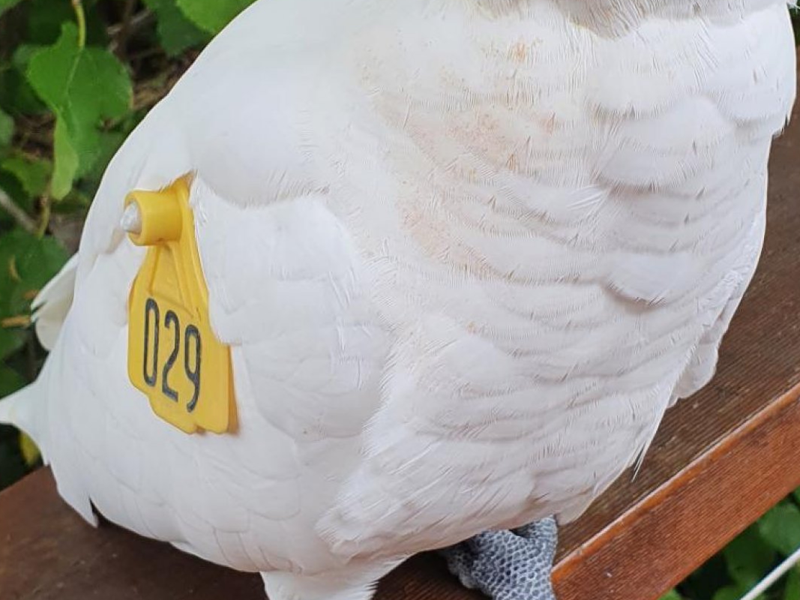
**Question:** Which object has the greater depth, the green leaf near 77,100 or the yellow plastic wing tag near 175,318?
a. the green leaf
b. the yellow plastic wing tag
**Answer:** a. the green leaf

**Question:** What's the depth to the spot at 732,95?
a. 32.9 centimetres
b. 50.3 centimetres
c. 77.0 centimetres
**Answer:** b. 50.3 centimetres

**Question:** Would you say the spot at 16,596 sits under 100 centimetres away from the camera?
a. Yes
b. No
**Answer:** a. Yes

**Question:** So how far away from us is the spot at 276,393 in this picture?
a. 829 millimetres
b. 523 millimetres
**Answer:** b. 523 millimetres

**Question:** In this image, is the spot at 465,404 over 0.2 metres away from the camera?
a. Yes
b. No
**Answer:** a. Yes

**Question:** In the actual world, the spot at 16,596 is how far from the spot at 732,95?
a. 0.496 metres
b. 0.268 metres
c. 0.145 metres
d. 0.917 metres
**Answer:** b. 0.268 metres

